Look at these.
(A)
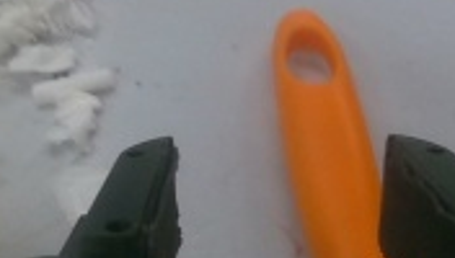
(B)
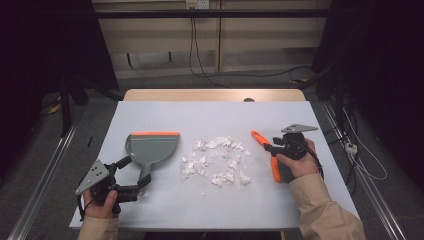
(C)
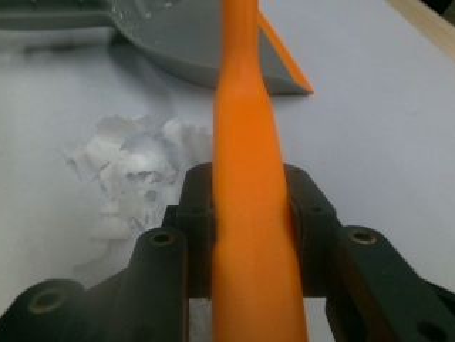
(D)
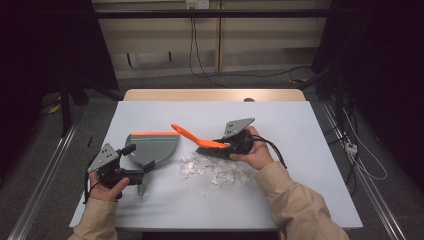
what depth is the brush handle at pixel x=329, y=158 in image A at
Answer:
16 centimeters
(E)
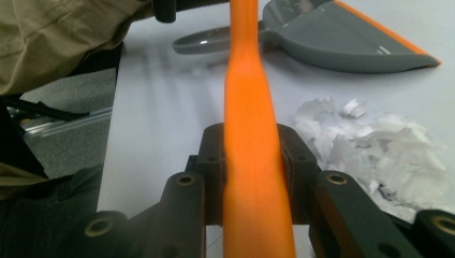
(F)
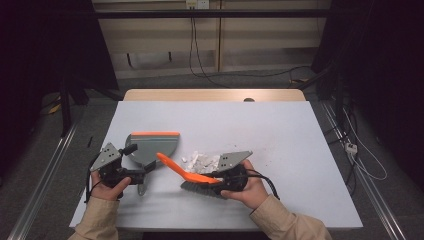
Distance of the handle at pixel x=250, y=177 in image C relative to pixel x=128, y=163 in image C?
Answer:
13 centimeters
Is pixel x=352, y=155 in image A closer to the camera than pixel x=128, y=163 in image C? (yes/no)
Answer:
Yes
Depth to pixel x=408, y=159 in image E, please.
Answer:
16 centimeters
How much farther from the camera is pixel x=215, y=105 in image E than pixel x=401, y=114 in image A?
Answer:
5 centimeters
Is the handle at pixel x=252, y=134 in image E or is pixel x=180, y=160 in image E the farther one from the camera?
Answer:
Pixel x=180, y=160 in image E
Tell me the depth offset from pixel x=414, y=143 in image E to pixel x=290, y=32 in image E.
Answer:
12 centimeters
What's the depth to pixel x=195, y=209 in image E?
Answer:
6 centimeters
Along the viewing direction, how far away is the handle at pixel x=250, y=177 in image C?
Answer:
8 centimeters
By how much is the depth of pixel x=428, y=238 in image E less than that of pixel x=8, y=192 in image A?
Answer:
12 centimeters
